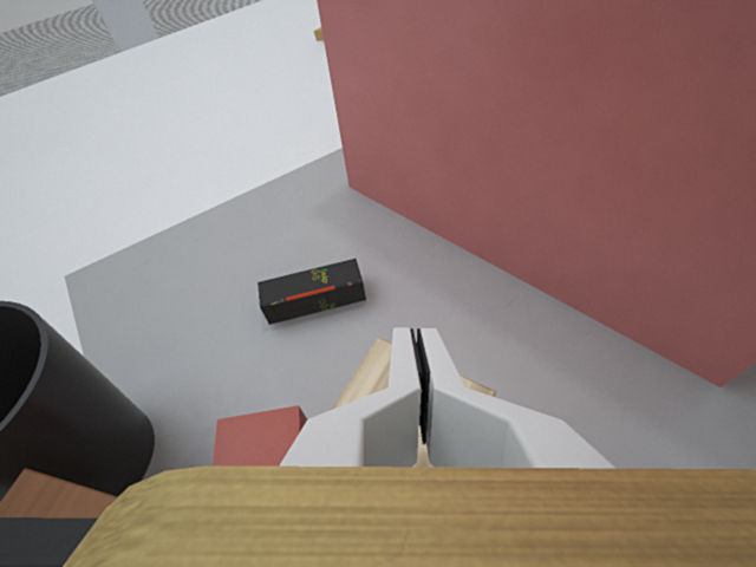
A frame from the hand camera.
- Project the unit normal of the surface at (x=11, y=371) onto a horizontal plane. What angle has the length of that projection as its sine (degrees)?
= 85
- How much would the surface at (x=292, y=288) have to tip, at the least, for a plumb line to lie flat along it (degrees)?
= 90
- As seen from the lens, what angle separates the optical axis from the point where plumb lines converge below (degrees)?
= 38
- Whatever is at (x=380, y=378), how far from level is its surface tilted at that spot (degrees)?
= 0
